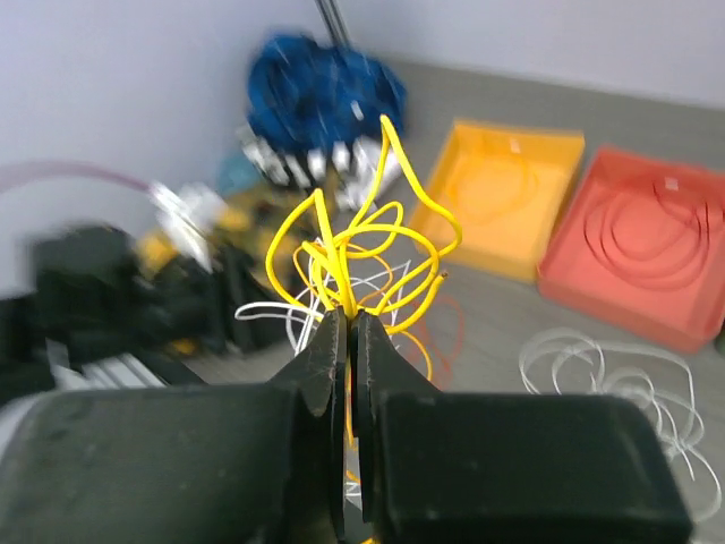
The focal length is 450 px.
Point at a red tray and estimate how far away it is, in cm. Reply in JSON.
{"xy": [636, 257], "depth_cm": 54.5}
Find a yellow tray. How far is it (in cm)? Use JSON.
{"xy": [504, 180], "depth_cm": 65.8}
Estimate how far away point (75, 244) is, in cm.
31.1
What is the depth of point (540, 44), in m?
0.684
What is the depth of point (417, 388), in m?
0.082
